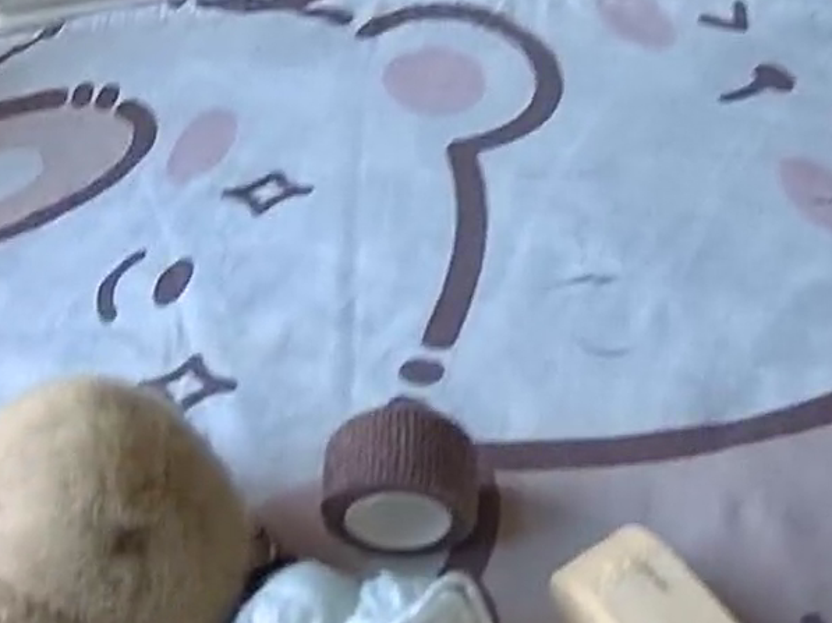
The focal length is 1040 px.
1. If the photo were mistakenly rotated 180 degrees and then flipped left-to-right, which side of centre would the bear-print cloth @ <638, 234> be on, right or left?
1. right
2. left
1. right
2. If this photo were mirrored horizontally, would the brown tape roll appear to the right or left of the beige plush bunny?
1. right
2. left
2. left
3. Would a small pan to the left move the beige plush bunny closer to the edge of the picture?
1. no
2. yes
1. no
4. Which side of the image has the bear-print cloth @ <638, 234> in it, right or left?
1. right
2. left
1. right
